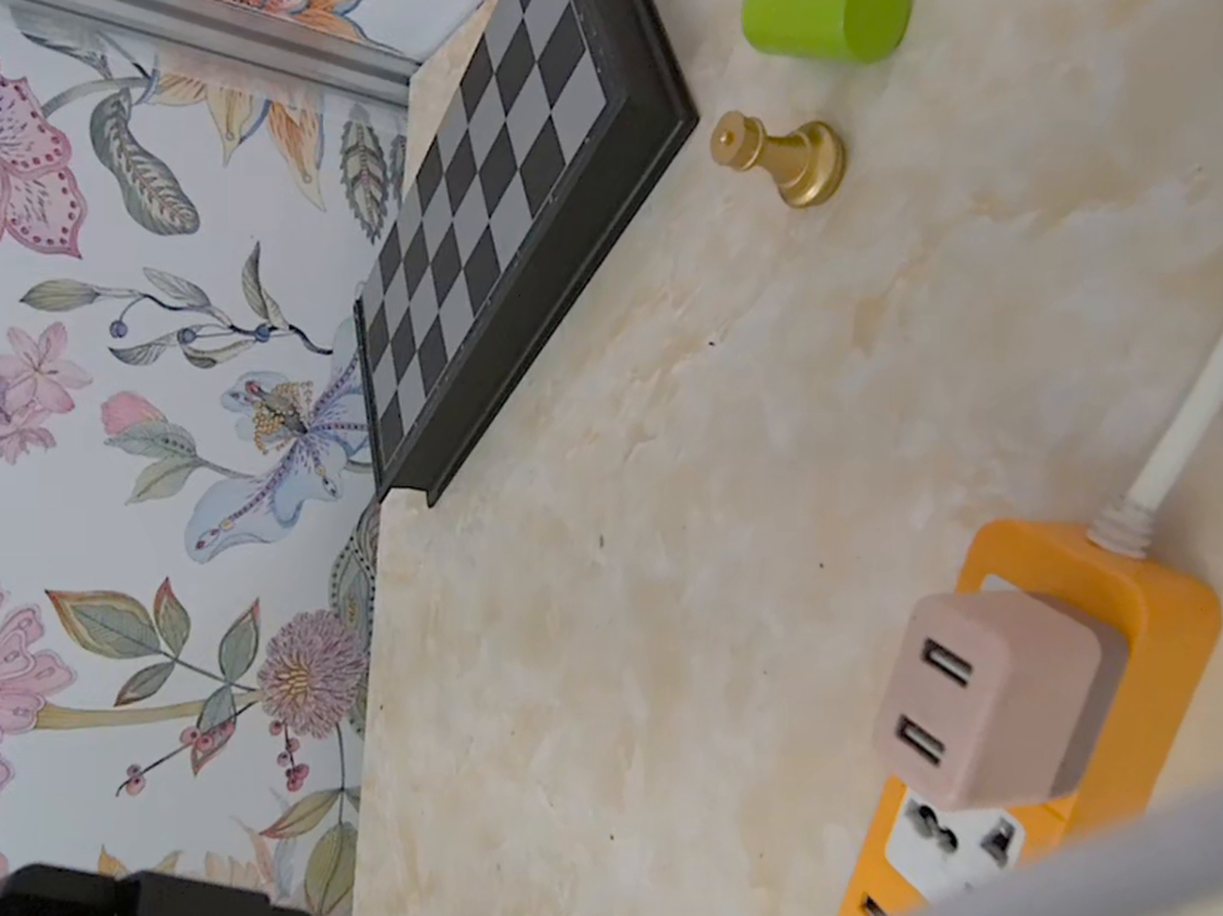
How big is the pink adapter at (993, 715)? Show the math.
Physical size ~ 4.8 cm
Opposite edges: (960, 811), (1035, 594)
Size in pixels = sqrt((1035 - 960)**2 + (811 - 594)**2) = 230 px
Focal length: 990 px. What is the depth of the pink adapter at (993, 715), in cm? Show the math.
Distance = focal length * physical size / size in pixels = 990 * 4.8 / 230 = 20.7 cm
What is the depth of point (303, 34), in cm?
76.5
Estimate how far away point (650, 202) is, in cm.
46.8
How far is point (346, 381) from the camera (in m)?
0.813
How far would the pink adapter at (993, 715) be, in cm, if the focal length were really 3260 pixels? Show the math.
Distance = focal length * physical size / size in pixels = 3260 * 4.8 / 230 = 68.0 cm
